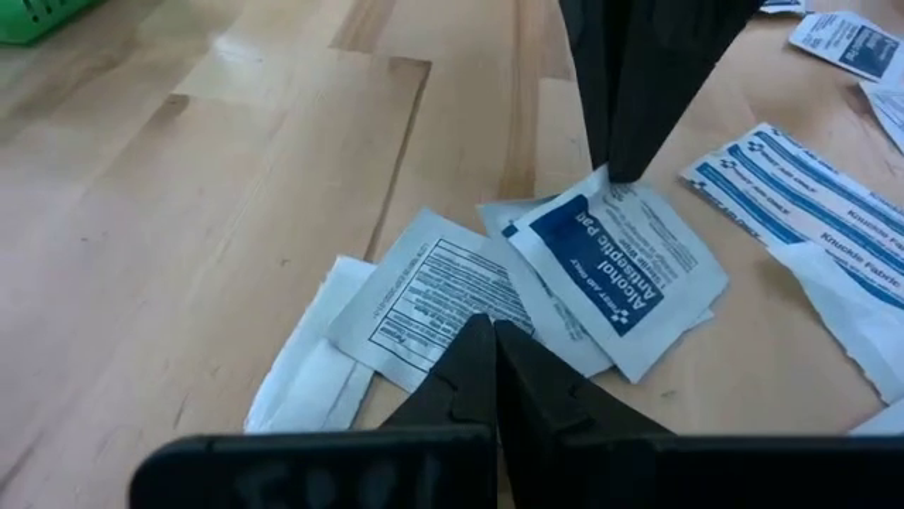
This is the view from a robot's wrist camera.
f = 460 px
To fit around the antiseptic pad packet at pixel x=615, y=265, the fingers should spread 4.8 cm.
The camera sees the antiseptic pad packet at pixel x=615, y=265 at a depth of 12.3 cm.
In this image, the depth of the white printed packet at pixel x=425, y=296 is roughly 11.9 cm.
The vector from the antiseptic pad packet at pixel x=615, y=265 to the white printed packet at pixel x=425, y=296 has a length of 5.1 cm.
